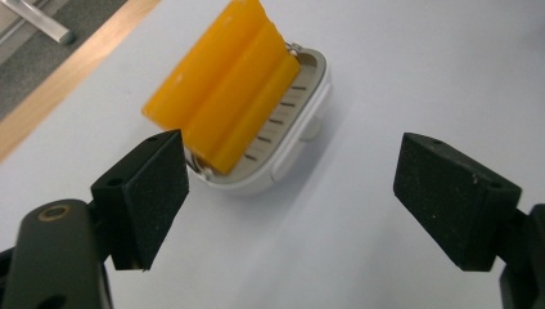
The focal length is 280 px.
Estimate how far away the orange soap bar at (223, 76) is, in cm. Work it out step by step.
Physical size ≈ 7.1 cm
Edges: (191, 50), (269, 113)
Size in pixels = √((269 − 191)² + (113 − 50)²) = 100 px
Distance from the camera = focal length × physical size ÷ size in pixels = 280 × 7.1 ÷ 100 = 19.9 cm
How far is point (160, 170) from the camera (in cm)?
8.6
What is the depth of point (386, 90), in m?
0.258
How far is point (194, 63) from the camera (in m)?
0.186
